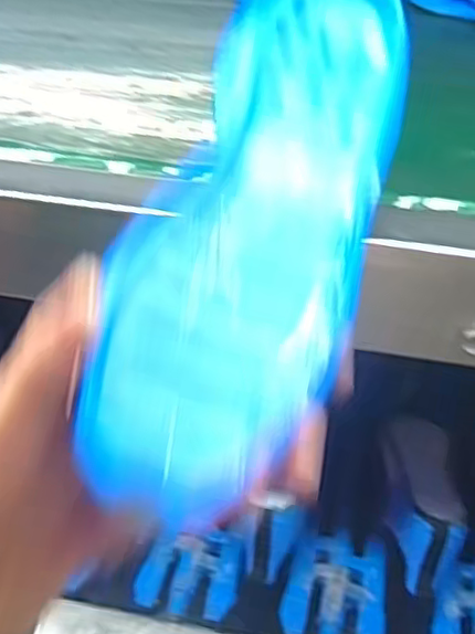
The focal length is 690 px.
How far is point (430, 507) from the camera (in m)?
0.657
